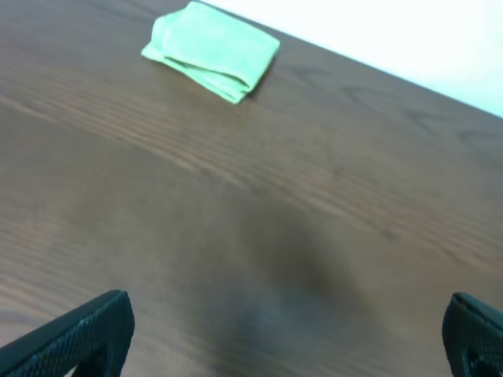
right shift needed to reach the lime cloth at <204, 43>? Yes or no?
=> no
Along the approach vector, what's the offset from the TCP to the lime cloth at <204, 43>? Tell me briefly.
=> Approximately 0.428m.
